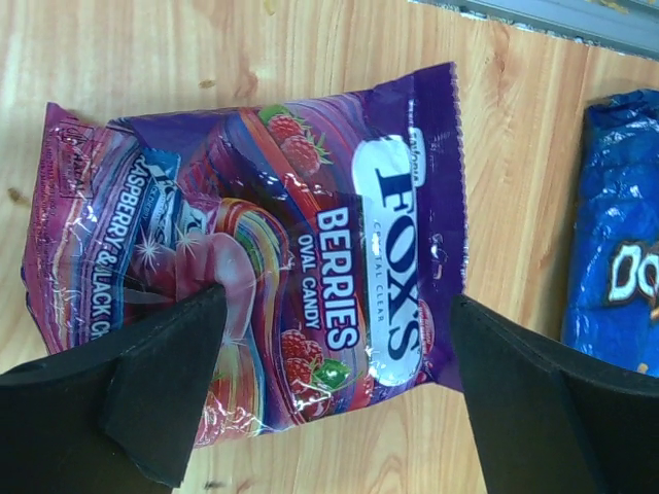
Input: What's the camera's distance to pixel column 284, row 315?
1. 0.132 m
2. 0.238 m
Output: 1. 0.132 m
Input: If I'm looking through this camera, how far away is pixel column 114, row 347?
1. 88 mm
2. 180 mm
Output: 1. 88 mm
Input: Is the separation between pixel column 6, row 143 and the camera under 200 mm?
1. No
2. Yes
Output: 2. Yes
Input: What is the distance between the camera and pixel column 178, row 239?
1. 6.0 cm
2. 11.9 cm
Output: 2. 11.9 cm
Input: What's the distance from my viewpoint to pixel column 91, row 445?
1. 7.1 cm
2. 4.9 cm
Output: 1. 7.1 cm
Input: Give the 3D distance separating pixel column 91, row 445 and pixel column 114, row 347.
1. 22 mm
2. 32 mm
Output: 1. 22 mm
